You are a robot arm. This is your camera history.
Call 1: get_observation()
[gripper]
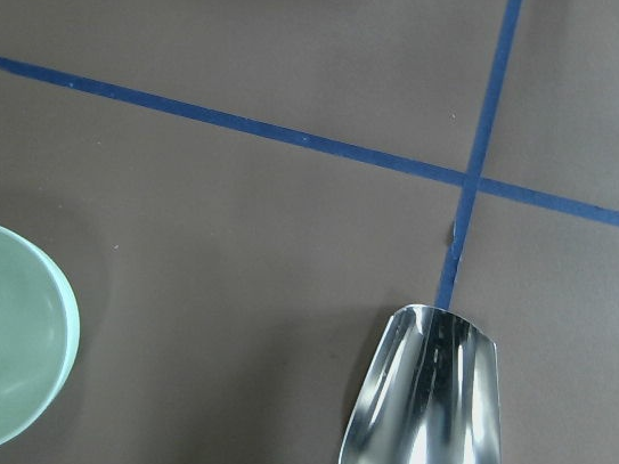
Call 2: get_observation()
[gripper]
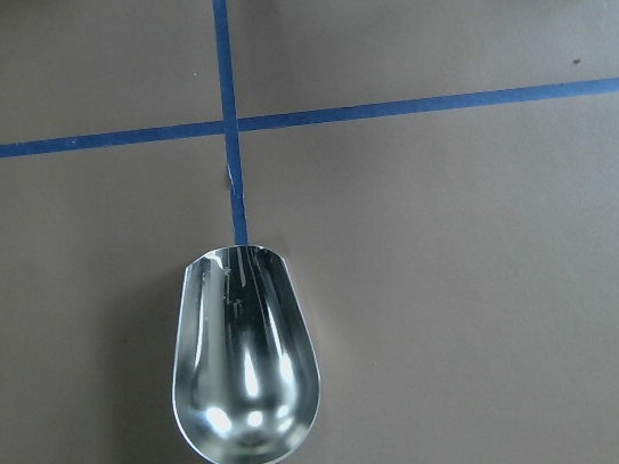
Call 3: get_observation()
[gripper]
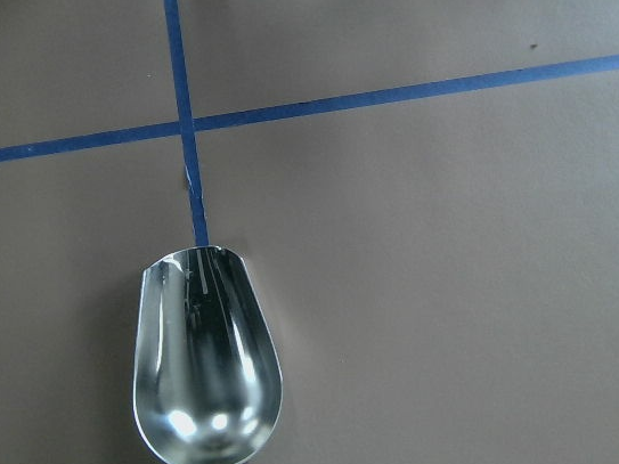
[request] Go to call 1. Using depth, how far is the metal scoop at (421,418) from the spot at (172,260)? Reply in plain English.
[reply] distance from the metal scoop at (421,418) to the spot at (172,260) is roughly 19.2 centimeters
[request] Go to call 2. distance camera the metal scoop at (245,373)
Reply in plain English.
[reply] From where the picture was taken, the metal scoop at (245,373) is about 35.6 centimeters away.
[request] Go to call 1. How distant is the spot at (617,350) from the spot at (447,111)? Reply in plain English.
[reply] In the real scene, the spot at (447,111) and the spot at (617,350) are separated by 19.7 centimeters, point to point.
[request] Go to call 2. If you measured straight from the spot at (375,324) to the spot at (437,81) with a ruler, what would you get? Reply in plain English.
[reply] A straight line from the spot at (375,324) to the spot at (437,81) would be 18.4 centimeters long.
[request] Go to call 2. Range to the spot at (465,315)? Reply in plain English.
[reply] The spot at (465,315) is at a depth of 38.4 centimeters.
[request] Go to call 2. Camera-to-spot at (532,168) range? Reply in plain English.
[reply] The spot at (532,168) sits 38.7 centimeters from the camera.
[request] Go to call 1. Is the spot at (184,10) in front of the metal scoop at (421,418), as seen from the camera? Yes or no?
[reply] No
